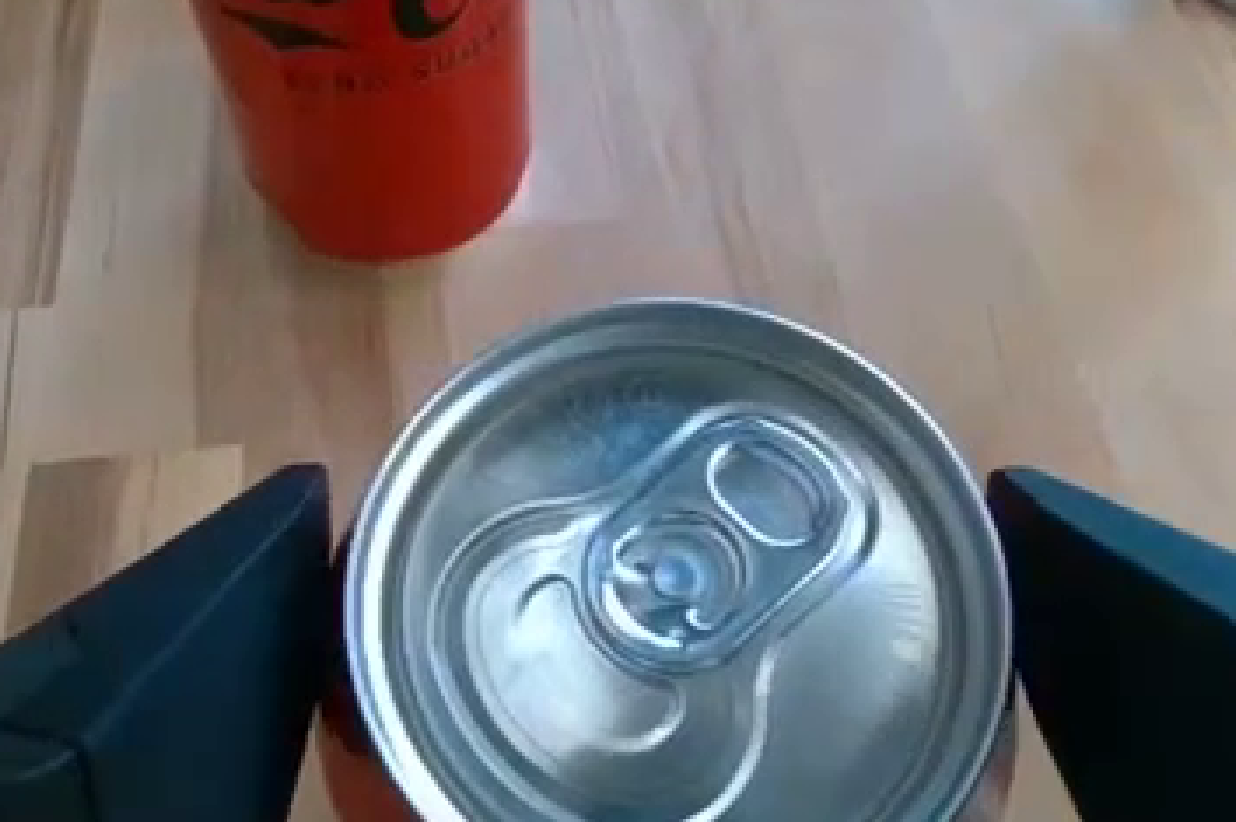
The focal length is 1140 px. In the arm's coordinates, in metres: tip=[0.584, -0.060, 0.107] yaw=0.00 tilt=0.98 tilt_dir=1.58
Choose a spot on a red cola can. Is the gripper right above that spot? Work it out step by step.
Red cola can: at (660, 634)
Spot straight below the gripper: (687, 514)
Error right in the image ≈ -0.003 m
Error up in the image ≈ -0.014 m
Image right, in the arm's axes = (cos(yaw), sin(yaw)) = (cos(0.00), sin(0.00)) = (1.000, 0.000)
Image up, in the arm's axes = (-sin(yaw), cos(yaw)) = (0.000, 1.000)
Move = error right * image right + error up * image up = -0.003 * (1.000, 0.000) + (-0.014) * (0.000, 1.000) = (-0.003, -0.014) m
Target = tip + move = (0.584, -0.060) + (-0.003, -0.014) = (0.581, -0.074) m
Distance to move = sqrt((-0.003)^2 + (-0.014)^2) = 0.014 m
Lined up (within 0.02 m)? 0.014 < 0.02, so yes
